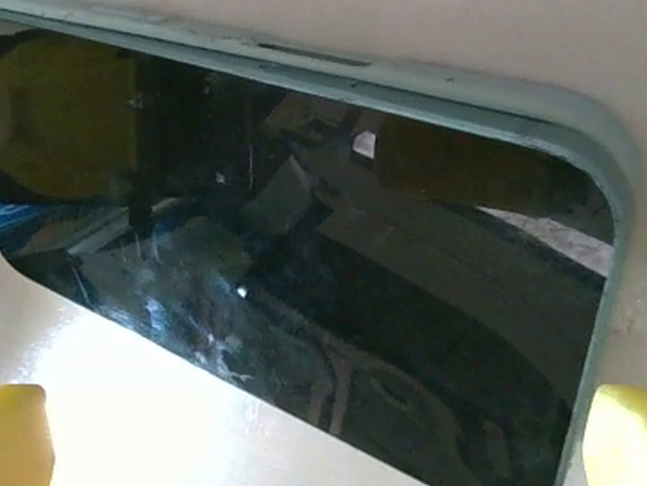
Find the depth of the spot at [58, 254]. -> 17.3 cm
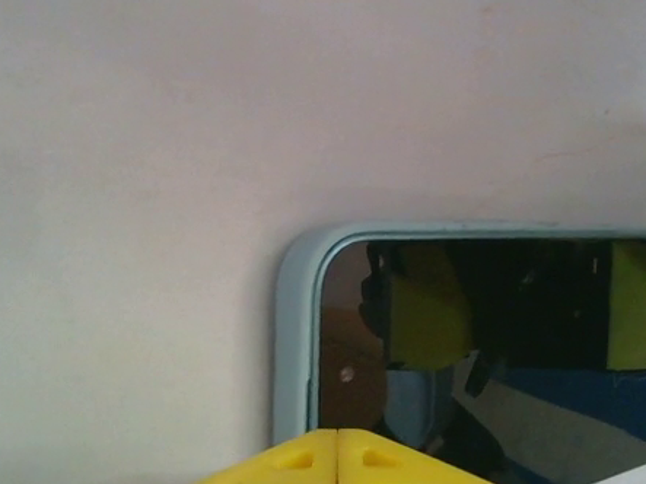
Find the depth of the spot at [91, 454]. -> 9.9 cm
